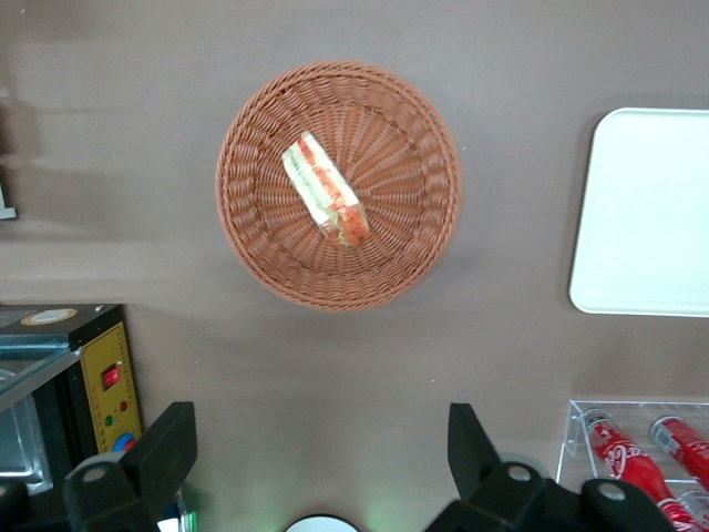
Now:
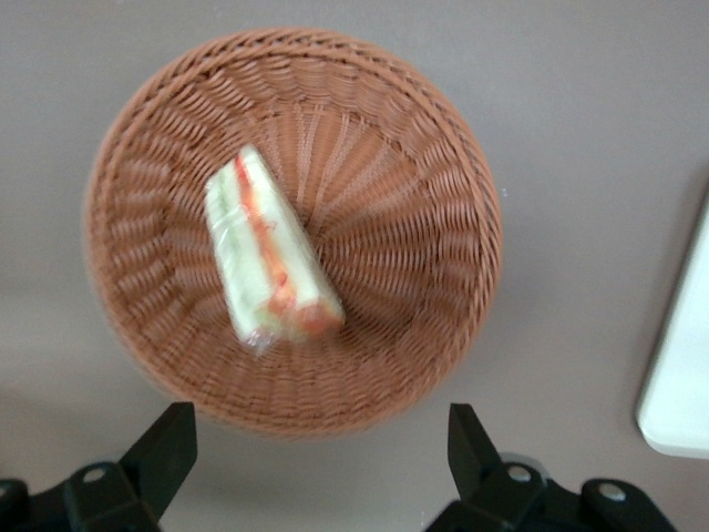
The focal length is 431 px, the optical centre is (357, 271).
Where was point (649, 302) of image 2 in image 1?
[566, 213]
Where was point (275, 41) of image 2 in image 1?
[321, 69]
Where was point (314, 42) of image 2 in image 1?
[343, 68]
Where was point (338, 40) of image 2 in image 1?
[356, 65]
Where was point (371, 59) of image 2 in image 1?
[375, 74]
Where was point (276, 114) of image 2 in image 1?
[320, 111]
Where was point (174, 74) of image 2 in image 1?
[266, 92]
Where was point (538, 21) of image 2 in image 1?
[474, 43]
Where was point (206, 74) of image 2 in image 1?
[282, 91]
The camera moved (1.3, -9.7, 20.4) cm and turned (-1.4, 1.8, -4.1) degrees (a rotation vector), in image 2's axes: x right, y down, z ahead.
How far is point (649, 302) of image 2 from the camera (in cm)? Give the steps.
In image 1: (566, 213)
Lens distortion: small
With the camera's turn undone = (566, 213) rotated by (1.4, -1.8, 4.1) degrees = (554, 218)
Shift in x = 554 − 649 = -95 px
Pixels from centre = 554 − 357 = 197 px
Depth = (focal length × move right − pixels from centre × move ahead) ÷ shift = (431 × 1.3 − 197 × 20.4) ÷ (-95) = (560.3 − 4018.8) ÷ (-95) = -3458.5 ÷ (-95) = 36.4 cm
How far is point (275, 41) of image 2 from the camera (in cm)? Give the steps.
In image 1: (321, 69)
Lens distortion: small
With the camera's turn undone = (321, 69) rotated by (1.4, -1.8, 4.1) degrees = (322, 53)
Shift in x = 322 − 275 = 47 px
Pixels from centre = 322 − 357 = -35 px
Depth = (focal length × move right − pixels from centre × move ahead) ÷ shift = (431 × 1.3 − (-35) × 20.4) ÷ 47 = (560.3 − (-714)) ÷ 47 = 1274.3 ÷ 47 = 27.1 cm
